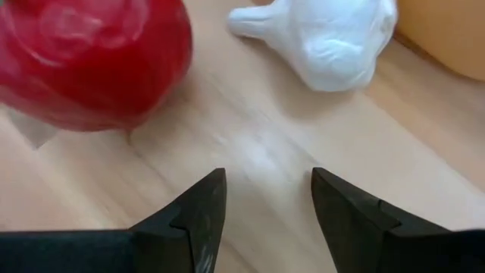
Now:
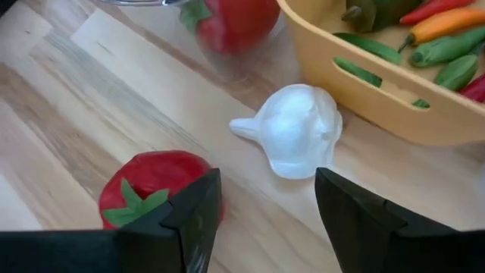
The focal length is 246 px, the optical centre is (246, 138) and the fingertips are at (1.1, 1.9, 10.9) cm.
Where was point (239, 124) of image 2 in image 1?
[246, 13]
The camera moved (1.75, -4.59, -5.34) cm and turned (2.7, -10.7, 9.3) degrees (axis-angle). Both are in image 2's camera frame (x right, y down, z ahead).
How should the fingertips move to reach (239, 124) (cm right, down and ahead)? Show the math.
Same point in image 1: (246, 13)
Lens distortion: small
With the camera's turn undone = (246, 13) rotated by (-2.7, 10.7, -9.3) degrees = (273, 24)
Disparity in y = 24 - 124 = -100 px
Pixels from centre = 24 - 138 = -114 px
Depth = (focal length * move down - pixels from centre * move ahead) / disparity = (246 * (-4.59) - (-114) * (-5.34)) / (-100) = (-1129.14 - 608.76) / (-100) = -1737.9 / (-100) = 17.4 cm
Right of the camera = (x - centre x) * depth / focal length = (239 - 246) * 17.4 / 246 = -0.5 cm
Down from the camera = (y - centre y) * depth / focal length = (124 - 138) * 17.4 / 246 = -1.0 cm
From the fingertips = (right, down, depth) - fingertips = (-0.5, -1.0, 17.4) - (1.1, 1.9, 10.9) = (-1.6, -2.9, 6.5) cm
Between the fingers? no
